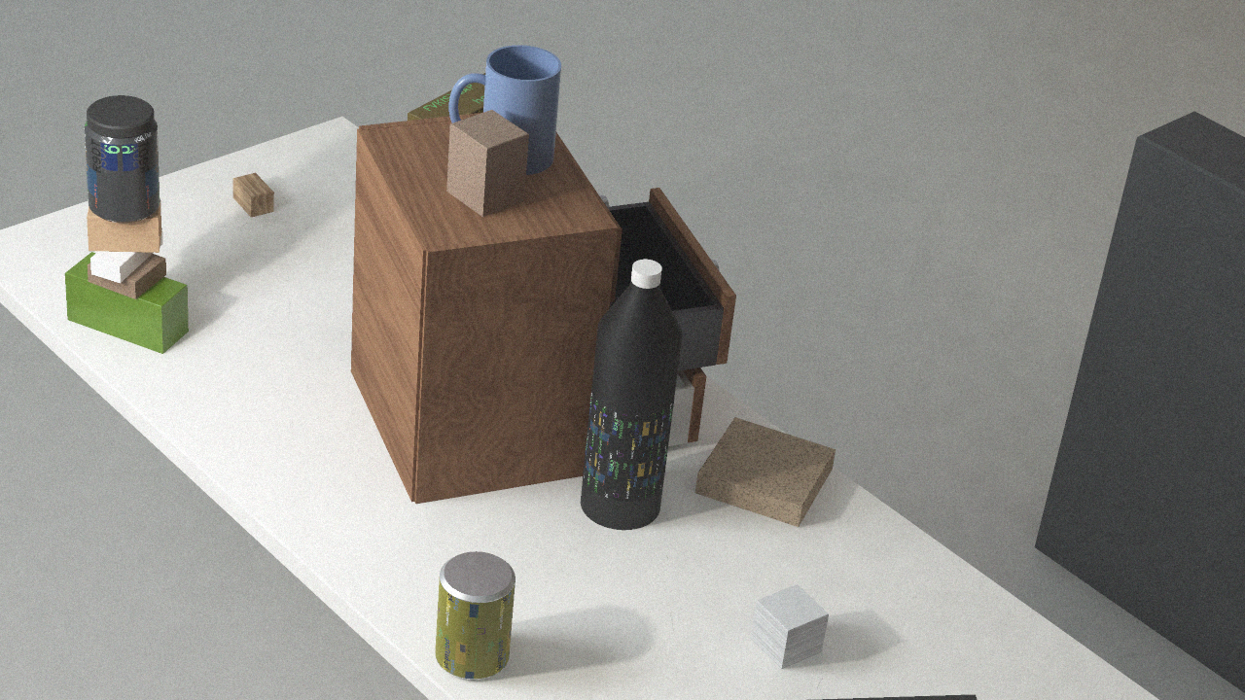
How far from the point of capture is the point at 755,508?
2.54 m

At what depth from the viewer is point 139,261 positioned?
8.725 feet

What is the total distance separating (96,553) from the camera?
12.318 feet

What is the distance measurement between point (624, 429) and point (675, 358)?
0.09 meters

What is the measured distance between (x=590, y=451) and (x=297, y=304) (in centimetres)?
50.9

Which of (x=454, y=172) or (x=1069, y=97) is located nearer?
(x=454, y=172)

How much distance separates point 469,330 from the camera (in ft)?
7.85

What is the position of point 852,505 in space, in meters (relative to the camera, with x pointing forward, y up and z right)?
(2.569, -0.172, 0.255)

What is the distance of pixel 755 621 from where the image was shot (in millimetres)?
2358

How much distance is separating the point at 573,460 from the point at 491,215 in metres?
0.32

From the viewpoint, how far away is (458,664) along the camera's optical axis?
2276mm

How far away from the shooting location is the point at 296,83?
5064 millimetres

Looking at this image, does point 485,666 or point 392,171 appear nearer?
point 485,666

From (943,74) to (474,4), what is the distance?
1.11m

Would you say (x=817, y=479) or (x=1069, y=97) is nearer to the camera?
(x=817, y=479)

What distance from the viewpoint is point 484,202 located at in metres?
2.37

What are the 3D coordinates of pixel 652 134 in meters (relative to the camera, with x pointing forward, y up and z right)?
(5.018, 0.466, 0.064)
